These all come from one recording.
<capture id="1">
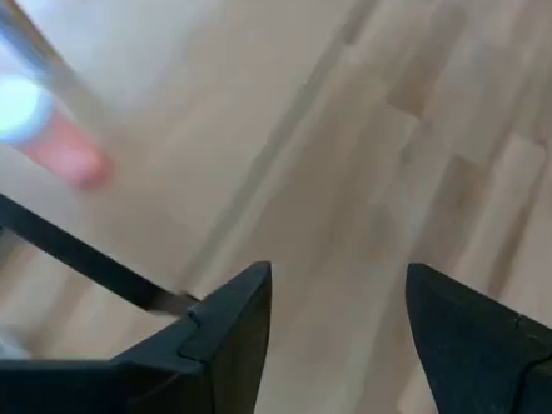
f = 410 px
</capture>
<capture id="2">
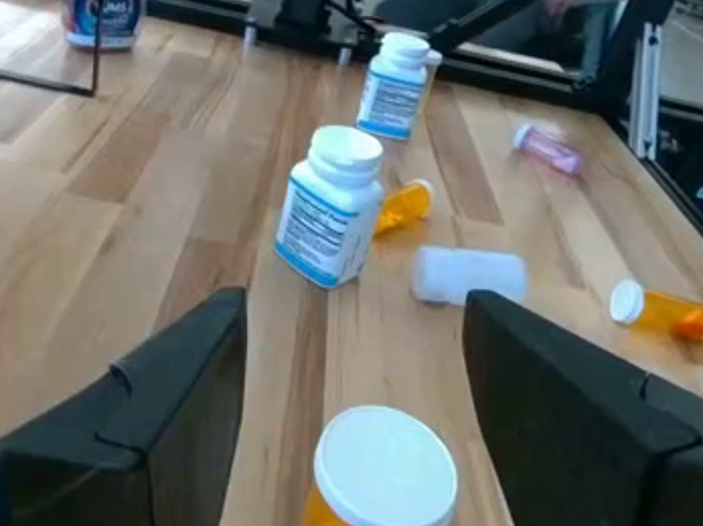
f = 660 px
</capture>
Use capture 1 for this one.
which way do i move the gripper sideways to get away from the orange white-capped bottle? right
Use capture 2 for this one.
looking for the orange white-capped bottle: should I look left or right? right
